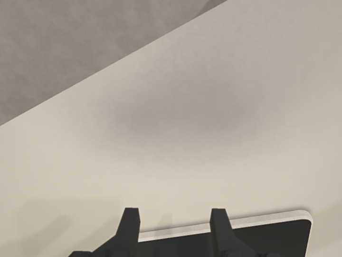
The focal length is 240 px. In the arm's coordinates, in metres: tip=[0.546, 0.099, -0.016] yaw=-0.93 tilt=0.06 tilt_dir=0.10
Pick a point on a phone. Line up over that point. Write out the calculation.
Phone: pixel (250, 230)
Where the gripper would land: (173, 156)
Offset right in the picture: about 0.061 m
Offset up in the picture: about -0.070 m
Picture right, in the arm's axes = (cos(yaw), sin(yaw)) = (cos(-0.93), sin(-0.93)) = (0.598, -0.802)
Picture up, in the arm's axes = (-sin(yaw), cos(yaw)) = (0.802, 0.598)
Move = offset right * picture right + offset up * picture up = 0.061 * (0.598, -0.802) + (-0.070) * (0.802, 0.598) = (-0.020, -0.091) m
Target = tip + move = (0.546, 0.099) + (-0.020, -0.091) = (0.526, 0.008) m
Distance to move = sqrt((-0.020)^2 + (-0.091)^2) = 0.093 m
Lined up before the move (within 0.02 m)? 0.093 >= 0.02, so no
